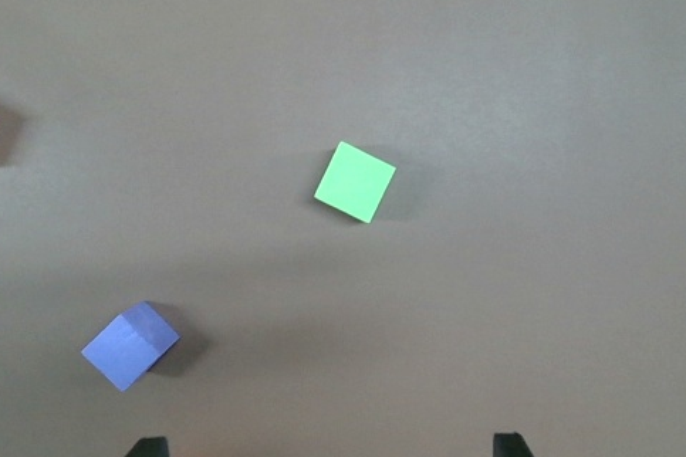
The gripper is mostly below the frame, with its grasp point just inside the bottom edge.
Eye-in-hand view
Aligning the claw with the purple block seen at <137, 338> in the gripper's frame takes 21.8 cm left and 8.0 cm down.
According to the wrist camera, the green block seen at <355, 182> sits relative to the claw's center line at 7.4 cm up.
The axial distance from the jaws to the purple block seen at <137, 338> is 37.7 cm.
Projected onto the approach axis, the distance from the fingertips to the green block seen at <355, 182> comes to 38.2 cm.
